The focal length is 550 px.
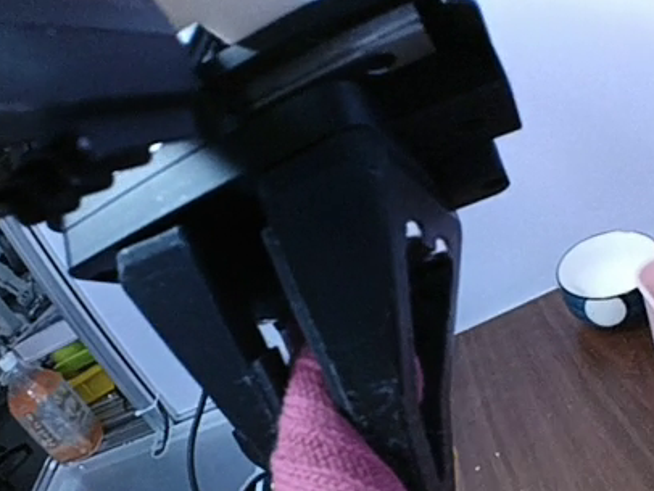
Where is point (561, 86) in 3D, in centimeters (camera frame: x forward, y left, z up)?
(57.4, -26.8, 18.7)

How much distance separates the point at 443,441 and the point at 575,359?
451 millimetres

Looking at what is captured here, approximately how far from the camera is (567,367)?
49.0cm

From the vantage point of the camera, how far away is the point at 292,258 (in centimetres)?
8.7

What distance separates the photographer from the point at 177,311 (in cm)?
9.6

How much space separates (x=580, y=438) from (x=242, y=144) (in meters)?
0.43

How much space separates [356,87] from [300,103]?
0.44 inches

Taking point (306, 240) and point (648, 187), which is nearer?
point (306, 240)

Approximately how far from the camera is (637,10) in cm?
53.4

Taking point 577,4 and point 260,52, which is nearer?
point 260,52

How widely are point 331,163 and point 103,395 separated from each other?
3.106 feet

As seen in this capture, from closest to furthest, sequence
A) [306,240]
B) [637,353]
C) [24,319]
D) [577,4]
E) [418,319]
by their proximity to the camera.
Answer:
[306,240]
[418,319]
[637,353]
[577,4]
[24,319]

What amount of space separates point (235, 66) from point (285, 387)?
0.06 m

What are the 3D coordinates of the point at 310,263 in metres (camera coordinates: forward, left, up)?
(0.086, 0.003, -0.003)

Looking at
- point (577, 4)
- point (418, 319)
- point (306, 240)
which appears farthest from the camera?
point (577, 4)

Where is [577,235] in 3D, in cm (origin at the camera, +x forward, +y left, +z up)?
(64.5, -31.7, 1.5)

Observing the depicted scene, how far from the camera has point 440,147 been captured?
11.8cm

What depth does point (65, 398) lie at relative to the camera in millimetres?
759

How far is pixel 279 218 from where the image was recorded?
0.283 ft

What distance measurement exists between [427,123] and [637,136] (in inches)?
24.29

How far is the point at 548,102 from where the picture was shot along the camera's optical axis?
58.1cm

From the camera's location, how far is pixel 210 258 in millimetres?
95

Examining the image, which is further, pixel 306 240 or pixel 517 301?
pixel 517 301
